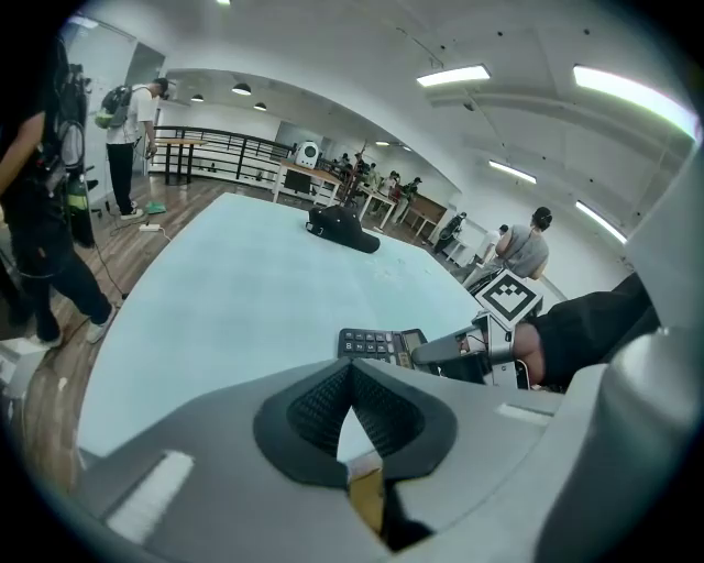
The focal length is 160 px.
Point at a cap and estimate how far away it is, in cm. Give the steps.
Position in the image: (343, 230)
Edges: (339, 243), (351, 207)
Apparent span = √((351 - 339)² + (243 - 207)²) = 38 px
Real span ≈ 13.3 cm
Distance = focal length × real span / apparent span = 160 × 13.3 / 38 = 56.0 cm
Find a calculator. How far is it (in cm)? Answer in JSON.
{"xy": [375, 343], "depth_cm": 26.6}
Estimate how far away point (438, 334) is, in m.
0.395
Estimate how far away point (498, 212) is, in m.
3.534
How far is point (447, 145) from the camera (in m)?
3.255
